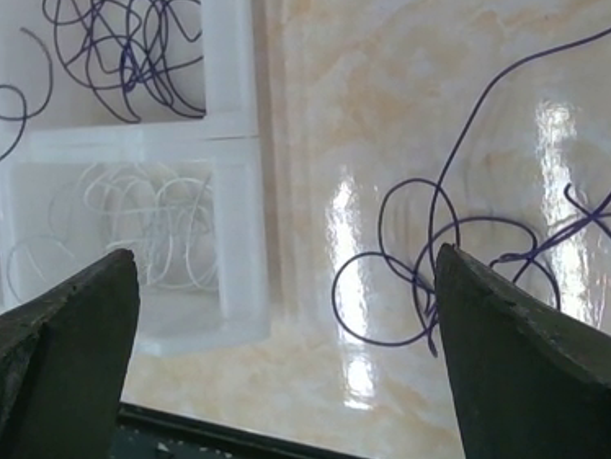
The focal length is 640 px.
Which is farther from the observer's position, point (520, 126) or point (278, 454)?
point (278, 454)

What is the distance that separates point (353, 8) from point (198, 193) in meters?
0.160

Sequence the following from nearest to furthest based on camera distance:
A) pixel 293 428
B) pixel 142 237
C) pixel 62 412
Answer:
1. pixel 62 412
2. pixel 293 428
3. pixel 142 237

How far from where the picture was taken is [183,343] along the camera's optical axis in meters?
0.371

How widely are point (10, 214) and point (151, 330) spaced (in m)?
0.137

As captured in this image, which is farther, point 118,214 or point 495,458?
point 118,214

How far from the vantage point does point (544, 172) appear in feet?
1.016

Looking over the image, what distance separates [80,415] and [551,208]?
0.259m

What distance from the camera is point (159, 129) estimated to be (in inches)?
13.74

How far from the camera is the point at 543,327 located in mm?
98

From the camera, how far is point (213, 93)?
1.168 feet

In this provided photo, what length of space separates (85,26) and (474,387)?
42.6 cm

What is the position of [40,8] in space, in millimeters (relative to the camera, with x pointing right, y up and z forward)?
(-182, 151, 425)

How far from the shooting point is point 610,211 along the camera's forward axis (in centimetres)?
29.7

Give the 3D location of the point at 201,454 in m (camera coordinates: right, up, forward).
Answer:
(-0.075, -0.162, 0.475)

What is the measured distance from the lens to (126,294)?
0.451ft

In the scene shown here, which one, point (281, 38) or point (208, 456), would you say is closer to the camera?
point (281, 38)

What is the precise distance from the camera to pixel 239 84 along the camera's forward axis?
1.173 ft

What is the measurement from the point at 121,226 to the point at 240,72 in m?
0.178

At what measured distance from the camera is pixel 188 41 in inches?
16.27

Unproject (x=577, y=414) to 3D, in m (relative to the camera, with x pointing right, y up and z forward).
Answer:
(0.032, -0.022, 0.078)

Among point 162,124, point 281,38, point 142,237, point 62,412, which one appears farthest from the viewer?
point 142,237

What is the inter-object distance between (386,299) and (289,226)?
0.076 m
